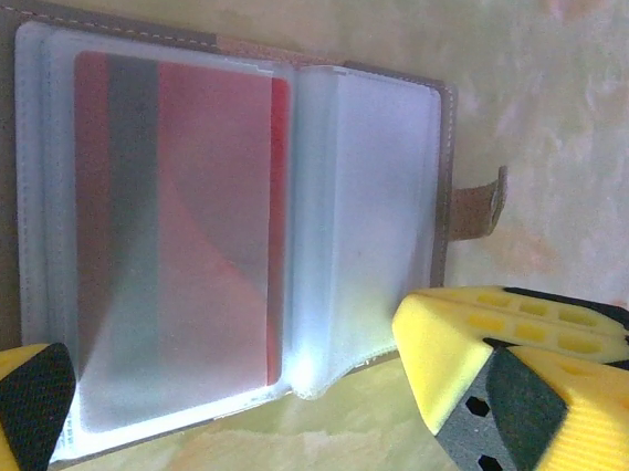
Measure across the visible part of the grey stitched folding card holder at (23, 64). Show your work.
True size ≈ 10.4 cm
Edges: (150, 434), (231, 39)
Size in the image = √((231 - 150)² + (434 - 39)²) = 403 px
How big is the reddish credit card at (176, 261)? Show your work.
True size ≈ 8.4 cm
Edges: (171, 411), (183, 65)
Size in the image = √((183 - 171)² + (411 - 65)²) = 346 px
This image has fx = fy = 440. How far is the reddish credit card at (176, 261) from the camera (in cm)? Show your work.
Depth = focal length · true size / size in the image = 440 · 8.4 / 346 = 10.7 cm
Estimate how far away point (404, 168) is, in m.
0.15
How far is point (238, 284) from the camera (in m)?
0.12
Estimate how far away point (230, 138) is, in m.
0.11
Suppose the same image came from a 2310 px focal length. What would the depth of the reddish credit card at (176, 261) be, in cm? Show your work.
Depth = focal length · true size / size in the image = 2310 · 8.4 / 346 = 56.1 cm
